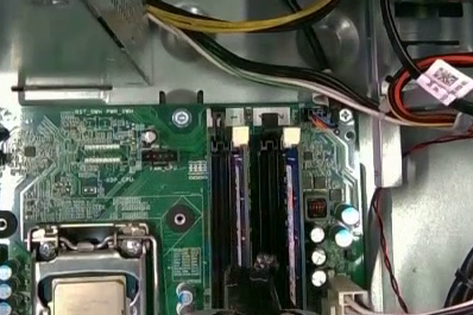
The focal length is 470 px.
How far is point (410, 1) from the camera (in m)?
0.221
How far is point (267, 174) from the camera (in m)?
0.199
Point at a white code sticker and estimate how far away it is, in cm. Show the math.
Pixel: (443, 81)
Opposite edges: (429, 69), (464, 95)
Apparent size = √((464 - 429)² + (95 - 69)²) = 44 px
True size ≈ 1.3 cm
Distance = focal length · true size / apparent size = 470 · 1.3 / 44 = 13.9 cm
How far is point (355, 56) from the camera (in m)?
0.225
